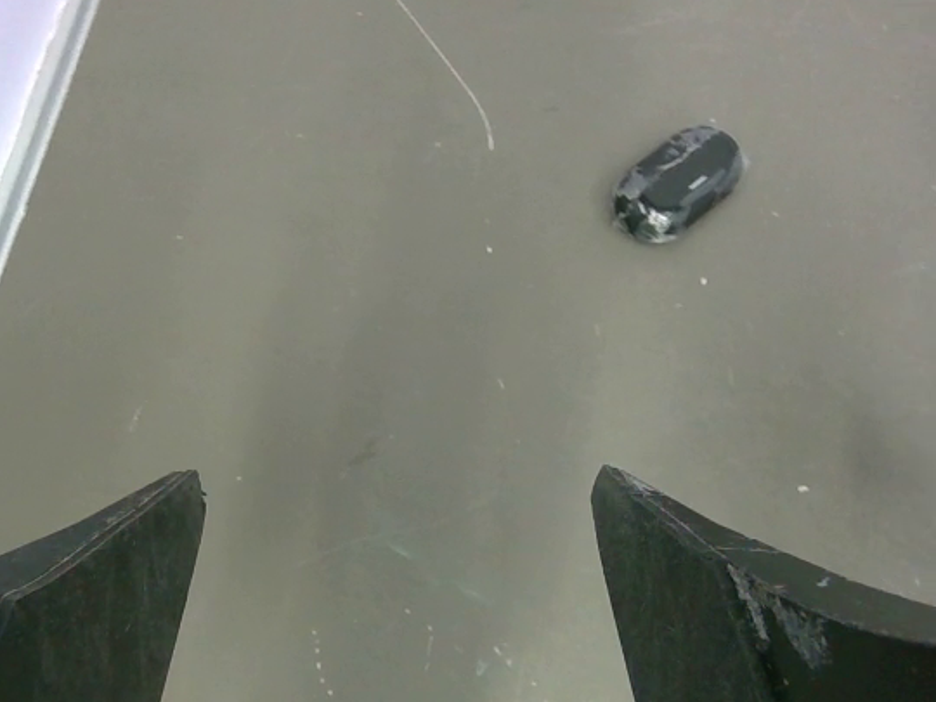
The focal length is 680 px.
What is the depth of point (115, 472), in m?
0.32
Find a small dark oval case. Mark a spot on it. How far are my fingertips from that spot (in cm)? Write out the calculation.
Where the fingertips would meet: at (394, 488), depth ≈ 14.9 cm
Small dark oval case: at (680, 179), depth ≈ 31.5 cm
Forward = object depth - fingertip depth = 31.5 - 14.9 = 16.6 cm
Right of the fingertips ≈ 13.5 cm
Down from the fingertips ≈ -12.3 cm
Distance = √(forward² + right² + down²) = √(16.6² + 13.5² + (-12.3)²) = 24.7 cm
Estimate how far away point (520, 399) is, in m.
0.32
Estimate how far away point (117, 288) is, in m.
0.34
